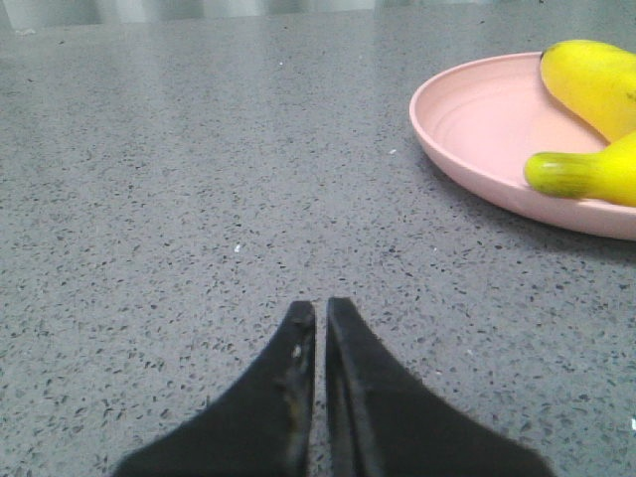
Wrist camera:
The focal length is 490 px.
Between the banana seen at (595, 90) and the pink plate seen at (478, 110), the one that comes first in depth is the banana.
The spot at pixel (220, 417) appears at a camera distance of 2.6 in.
The range from the camera to the spot at pixel (114, 383) is 6.4 in.
The camera sees the spot at pixel (598, 300) at a depth of 7.2 in.
